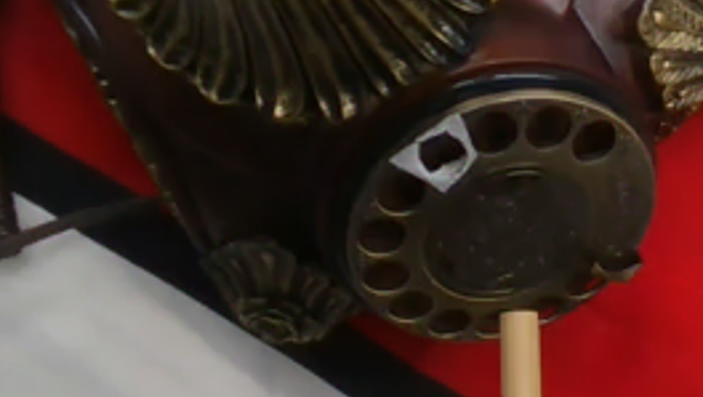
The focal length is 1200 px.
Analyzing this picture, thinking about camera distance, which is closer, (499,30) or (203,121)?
(499,30)

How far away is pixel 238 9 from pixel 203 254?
0.377 feet

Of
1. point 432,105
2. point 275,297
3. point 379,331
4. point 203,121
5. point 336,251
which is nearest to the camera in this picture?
point 432,105

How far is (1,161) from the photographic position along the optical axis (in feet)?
1.35

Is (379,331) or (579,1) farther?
(379,331)

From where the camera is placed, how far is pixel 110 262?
1.358 ft

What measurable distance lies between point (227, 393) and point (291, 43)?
6.63 inches

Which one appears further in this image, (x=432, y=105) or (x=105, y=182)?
(x=105, y=182)

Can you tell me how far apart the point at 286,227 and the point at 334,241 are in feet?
0.11

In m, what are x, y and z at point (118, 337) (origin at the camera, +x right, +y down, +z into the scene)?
(-0.076, 0.046, 0.415)

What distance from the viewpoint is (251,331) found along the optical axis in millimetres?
405

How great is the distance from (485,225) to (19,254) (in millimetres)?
186

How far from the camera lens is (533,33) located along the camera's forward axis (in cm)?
29.3

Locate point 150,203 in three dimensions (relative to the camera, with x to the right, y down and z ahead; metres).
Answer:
(-0.064, 0.002, 0.408)

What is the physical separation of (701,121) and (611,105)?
94mm

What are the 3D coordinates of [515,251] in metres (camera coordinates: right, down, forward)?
(0.042, 0.014, 0.306)

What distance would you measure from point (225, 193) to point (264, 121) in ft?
0.14

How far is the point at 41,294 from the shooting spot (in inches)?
16.51

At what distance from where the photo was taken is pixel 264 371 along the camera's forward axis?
1.328 feet

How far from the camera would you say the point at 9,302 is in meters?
0.42

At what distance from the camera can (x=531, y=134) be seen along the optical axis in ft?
0.94

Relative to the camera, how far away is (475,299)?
313 mm

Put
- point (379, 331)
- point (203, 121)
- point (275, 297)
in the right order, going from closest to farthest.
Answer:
point (203, 121) < point (275, 297) < point (379, 331)
